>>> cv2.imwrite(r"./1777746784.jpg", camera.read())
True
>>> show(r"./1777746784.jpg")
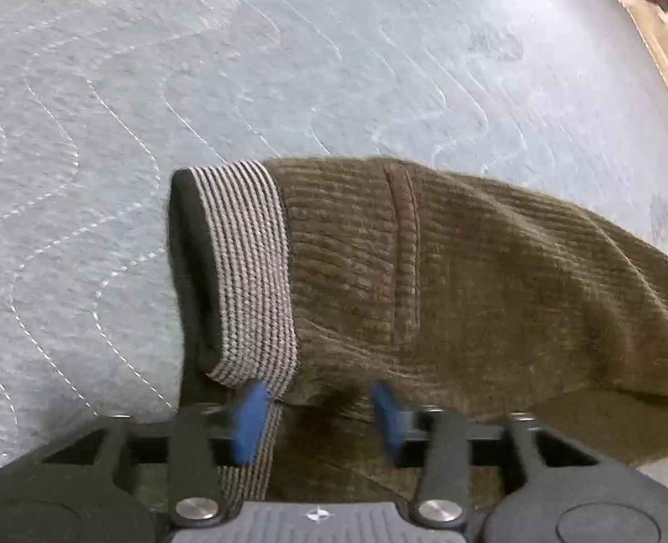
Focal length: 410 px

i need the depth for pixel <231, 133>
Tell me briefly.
Pixel <231, 133> appears at a camera distance of 24.3 cm.
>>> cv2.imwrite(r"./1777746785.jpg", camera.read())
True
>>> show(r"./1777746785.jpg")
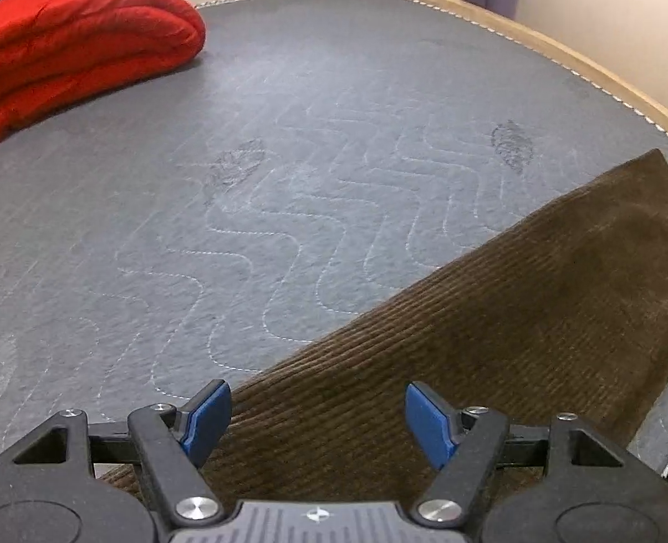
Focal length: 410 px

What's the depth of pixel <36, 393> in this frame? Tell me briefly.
Looking through the camera, pixel <36, 393> is about 29.3 cm away.
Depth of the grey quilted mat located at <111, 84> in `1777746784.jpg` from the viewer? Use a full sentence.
By my estimate, the grey quilted mat located at <111, 84> in `1777746784.jpg` is 21.7 cm from the camera.
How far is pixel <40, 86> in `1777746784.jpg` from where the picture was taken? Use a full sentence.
The distance from the camera to pixel <40, 86> in `1777746784.jpg` comes out to 19.5 cm.
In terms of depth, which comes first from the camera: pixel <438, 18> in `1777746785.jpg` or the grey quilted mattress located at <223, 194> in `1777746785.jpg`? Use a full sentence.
Looking at pixel <438, 18> in `1777746785.jpg` and the grey quilted mattress located at <223, 194> in `1777746785.jpg`, the camera sits closer to the grey quilted mattress located at <223, 194> in `1777746785.jpg`.
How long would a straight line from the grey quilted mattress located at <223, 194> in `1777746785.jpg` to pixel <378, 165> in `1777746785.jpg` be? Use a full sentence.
A straight line from the grey quilted mattress located at <223, 194> in `1777746785.jpg` to pixel <378, 165> in `1777746785.jpg` would be 20.3 cm long.
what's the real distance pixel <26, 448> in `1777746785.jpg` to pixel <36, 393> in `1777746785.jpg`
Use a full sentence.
The actual distance between pixel <26, 448> in `1777746785.jpg` and pixel <36, 393> in `1777746785.jpg` is close to 31.7 cm.
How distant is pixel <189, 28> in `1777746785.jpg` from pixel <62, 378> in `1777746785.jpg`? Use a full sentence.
The real-world distance between pixel <62, 378> in `1777746785.jpg` and pixel <189, 28> in `1777746785.jpg` is approximately 71.0 cm.
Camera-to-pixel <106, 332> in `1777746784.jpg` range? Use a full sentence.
Looking through the camera, pixel <106, 332> in `1777746784.jpg` is about 18.5 cm away.
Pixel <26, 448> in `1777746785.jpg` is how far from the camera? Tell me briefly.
The camera depth at pixel <26, 448> in `1777746785.jpg` is 6.5 cm.
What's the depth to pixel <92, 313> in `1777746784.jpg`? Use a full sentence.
Looking through the camera, pixel <92, 313> in `1777746784.jpg` is about 18.5 cm away.
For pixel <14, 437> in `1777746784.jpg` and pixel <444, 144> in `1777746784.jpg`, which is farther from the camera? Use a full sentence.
Between pixel <14, 437> in `1777746784.jpg` and pixel <444, 144> in `1777746784.jpg`, the more distant from the lens is pixel <444, 144> in `1777746784.jpg`.
